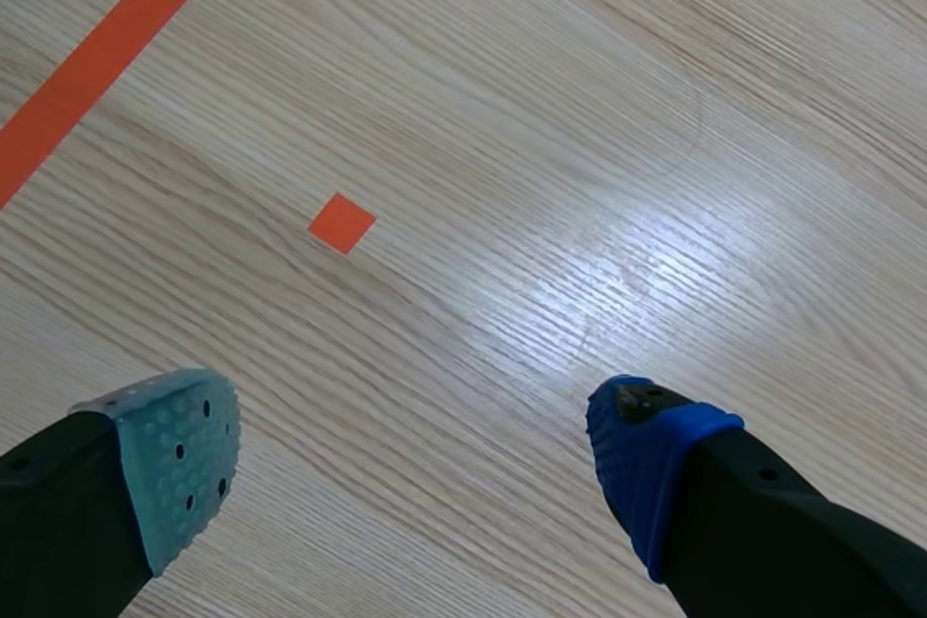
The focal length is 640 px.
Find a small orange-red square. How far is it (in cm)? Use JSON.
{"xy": [340, 224], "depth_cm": 25.9}
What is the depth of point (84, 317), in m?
0.23
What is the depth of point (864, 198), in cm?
30.0
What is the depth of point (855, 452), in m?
0.28
